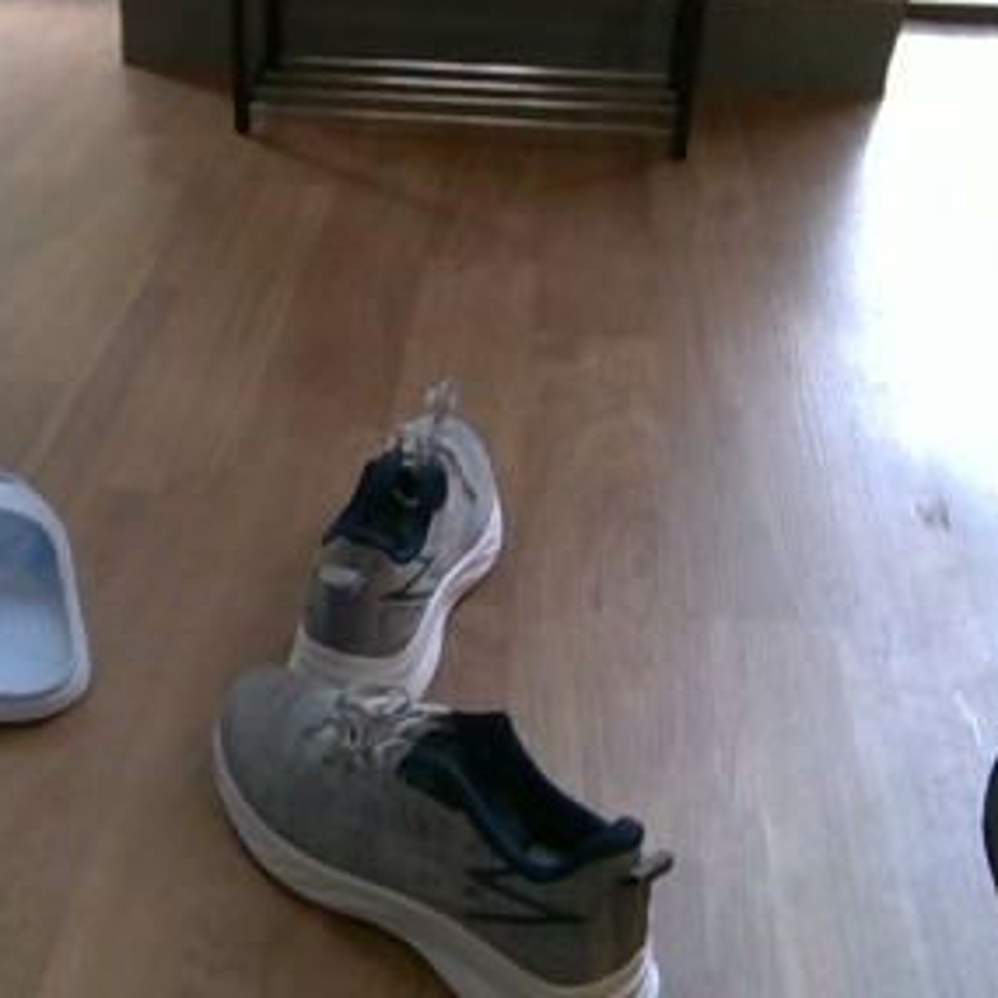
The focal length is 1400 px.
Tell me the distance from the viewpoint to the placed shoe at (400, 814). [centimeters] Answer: 64.4 cm
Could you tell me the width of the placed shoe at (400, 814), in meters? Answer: 0.108 m
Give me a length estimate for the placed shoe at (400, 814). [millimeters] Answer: 248 mm
